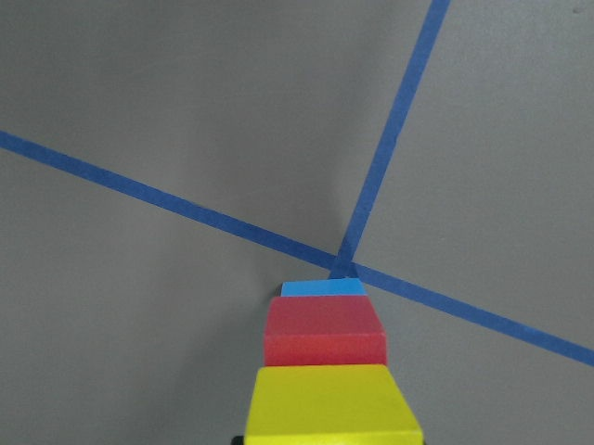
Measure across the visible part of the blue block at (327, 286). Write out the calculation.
Real size ≈ 4.8 cm
Endpoints: (281, 288), (363, 286)
Apparent size = √((363 - 281)² + (288 - 286)²) = 82 px
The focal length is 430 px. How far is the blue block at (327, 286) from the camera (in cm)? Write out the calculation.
Distance from the camera = focal length × real size / apparent size = 430 × 4.8 / 82 = 25.2 cm
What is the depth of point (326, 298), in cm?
21.0
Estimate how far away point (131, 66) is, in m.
0.253
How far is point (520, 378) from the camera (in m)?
0.274
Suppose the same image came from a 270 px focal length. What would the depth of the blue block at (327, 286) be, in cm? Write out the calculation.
Distance from the camera = focal length × real size / apparent size = 270 × 4.8 / 82 = 15.8 cm
